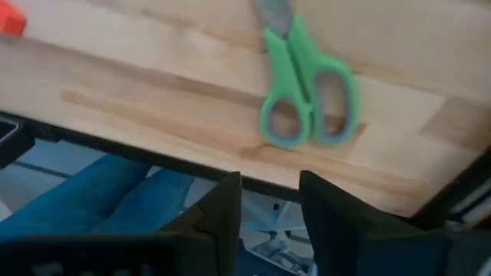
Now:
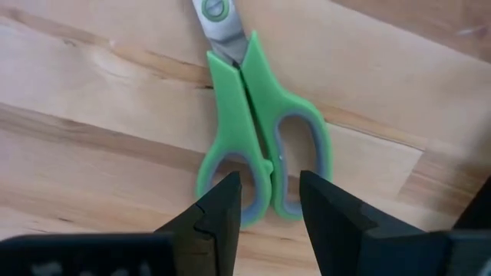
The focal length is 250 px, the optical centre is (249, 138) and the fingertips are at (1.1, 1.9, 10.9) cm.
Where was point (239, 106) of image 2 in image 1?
[287, 66]
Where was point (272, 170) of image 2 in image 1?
[311, 110]
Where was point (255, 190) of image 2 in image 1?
[298, 122]
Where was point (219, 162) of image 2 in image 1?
[274, 104]
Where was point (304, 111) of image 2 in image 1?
[336, 69]
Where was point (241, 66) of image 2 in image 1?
[288, 38]
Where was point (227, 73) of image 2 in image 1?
[277, 44]
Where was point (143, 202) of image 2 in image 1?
[225, 128]
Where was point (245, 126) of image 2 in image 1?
[291, 81]
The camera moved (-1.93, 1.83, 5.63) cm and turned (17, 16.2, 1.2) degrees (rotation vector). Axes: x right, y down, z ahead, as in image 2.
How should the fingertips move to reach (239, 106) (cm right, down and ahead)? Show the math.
In image 1: (287, 66)
Lens distortion: small
With the camera's turn undone = (287, 66) rotated by (-17, -16.2, -1.2) degrees = (215, 143)
Parallax in y = 143 - 106 = 37 px
Pixels from centre = 143 - 138 = 5 px
Depth = (focal length · move down - pixels from centre · move ahead) / parallax = (250 · 1.83 - 5 · 5.63) / 37 = (457.5 - 28.15) / 37 = 429.35 / 37 = 11.6 cm
Right of the camera = (x - centre x) · depth / focal length = (239 - 249) · 11.6 / 250 = -0.5 cm
Down from the camera = (y - centre y) · depth / focal length = (106 - 138) · 11.6 / 250 = -1.5 cm
From the fingertips = (right, down, depth) - fingertips = (-0.5, -1.5, 11.6) - (1.1, 1.9, 10.9) = (-1.6, -3.4, 0.7) cm
Between the fingers? no
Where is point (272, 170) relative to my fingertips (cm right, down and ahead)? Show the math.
In image 1: (311, 110)
Lens distortion: small
With the camera's turn undone = (311, 110) rotated by (-17, -16.2, -1.2) degrees = (239, 185)
Parallax in x = 239 - 272 = -33 px
Pixels from centre = 239 - 249 = -10 px
Depth = (focal length · move right - pixels from centre · move ahead) / parallax = (250 · (-1.93) - (-10) · 5.63) / (-33) = (-482.5 - (-56.3)) / (-33) = -426.2 / (-33) = 12.9 cm
Right of the camera = (x - centre x) · depth / focal length = (272 - 249) · 12.9 / 250 = 1.2 cm
Down from the camera = (y - centre y) · depth / focal length = (170 - 138) · 12.9 / 250 = 1.7 cm
From the fingertips = (right, down, depth) - fingertips = (1.2, 1.7, 12.9) - (1.1, 1.9, 10.9) = (0.1, -0.2, 2.0) cm
Between the fingers? no
